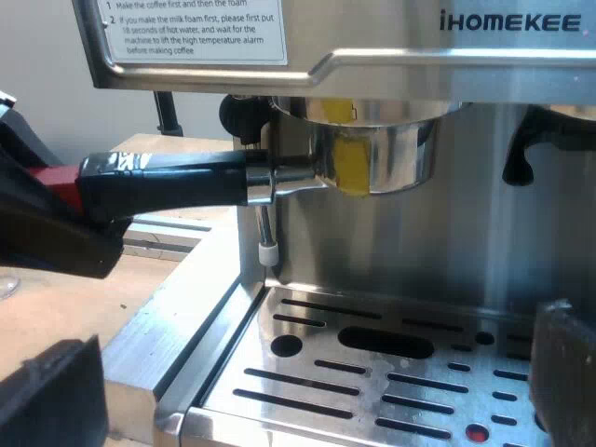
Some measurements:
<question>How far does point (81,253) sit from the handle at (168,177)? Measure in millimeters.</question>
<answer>50 millimeters</answer>
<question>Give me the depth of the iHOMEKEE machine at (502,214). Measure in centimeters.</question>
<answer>31.8 centimeters</answer>
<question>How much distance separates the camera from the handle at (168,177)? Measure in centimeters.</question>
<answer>24.7 centimeters</answer>
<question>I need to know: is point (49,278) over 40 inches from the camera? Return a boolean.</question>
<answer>false</answer>
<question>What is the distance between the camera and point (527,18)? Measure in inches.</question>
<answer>6.6 inches</answer>
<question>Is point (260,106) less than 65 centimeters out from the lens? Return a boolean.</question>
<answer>true</answer>
